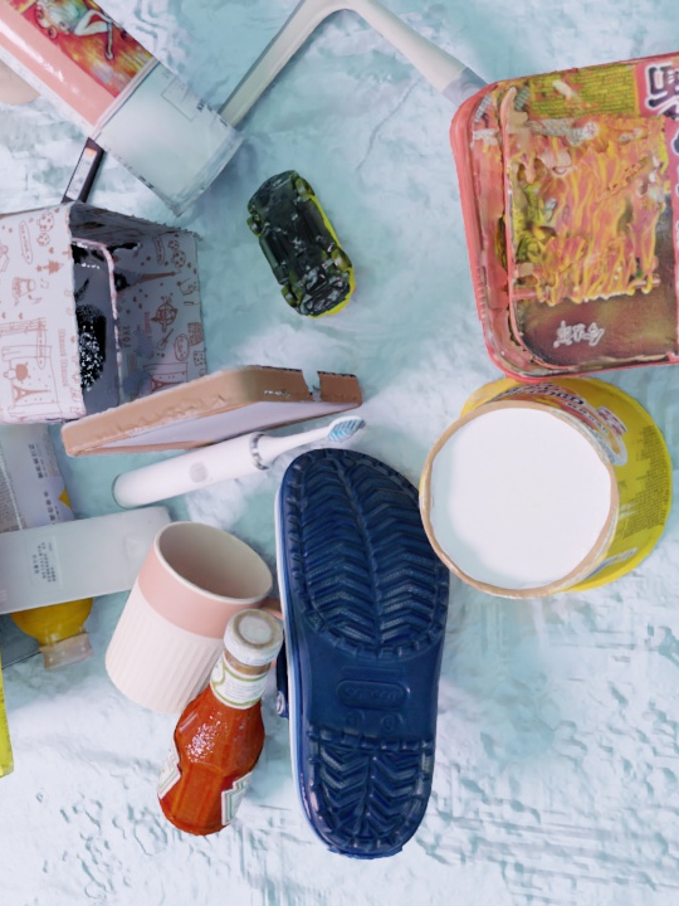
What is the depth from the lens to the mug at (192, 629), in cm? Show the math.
Opposite edges: (233, 536), (122, 693)
Physical size parallel to the image plane ≈ 13.1 cm
Apparent size = √((233 - 122)² + (693 - 536)²) = 192 px
Focal length ≈ 1150 px
Distance from the camera = focal length · physical size / apparent size = 1150 · 13.1 / 192 = 78.5 cm
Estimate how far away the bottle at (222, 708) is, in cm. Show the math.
Opposite edges: (269, 611), (181, 830)
Physical size parallel to the image plane ≈ 15.3 cm
Apparent size = √((269 - 181)² + (830 - 611)²) = 236 px
Distance from the camera = focal length · physical size / apparent size = 1150 · 15.3 / 236 = 74.6 cm
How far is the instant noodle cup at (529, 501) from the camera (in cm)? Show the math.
Opposite edges: (419, 487), (672, 487)
Physical size parallel to the image plane ≈ 14.6 cm
Apparent size = 672 - 419 = 253 px
Distance from the camera = focal length · physical size / apparent size = 1150 · 14.6 / 253 = 66.4 cm
